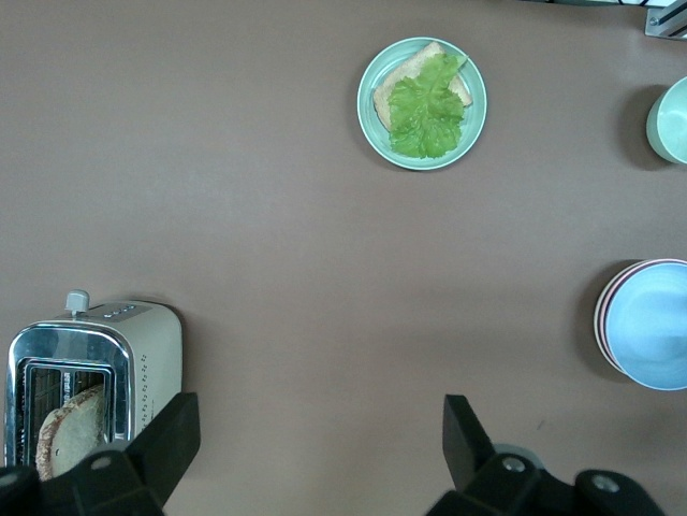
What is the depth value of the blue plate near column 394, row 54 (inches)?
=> It's roughly 24.8 inches from the lens.
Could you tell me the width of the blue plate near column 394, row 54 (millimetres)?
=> Best guess: 197 millimetres.
